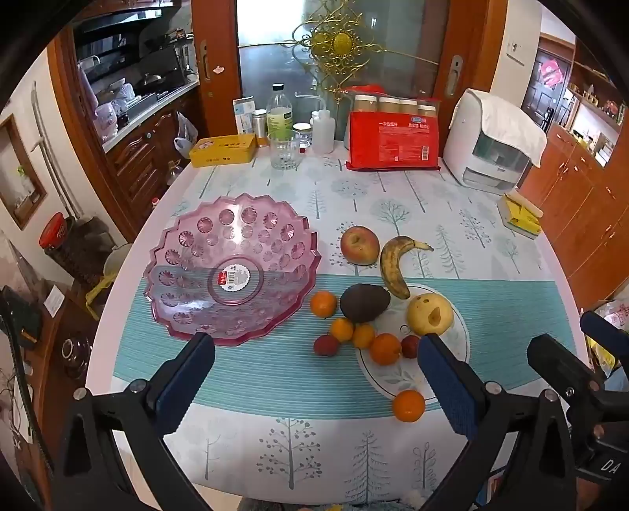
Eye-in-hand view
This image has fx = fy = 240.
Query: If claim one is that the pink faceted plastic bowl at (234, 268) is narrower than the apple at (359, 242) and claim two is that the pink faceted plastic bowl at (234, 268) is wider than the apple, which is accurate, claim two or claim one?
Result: claim two
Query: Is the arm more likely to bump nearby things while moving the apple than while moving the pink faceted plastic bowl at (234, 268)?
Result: no
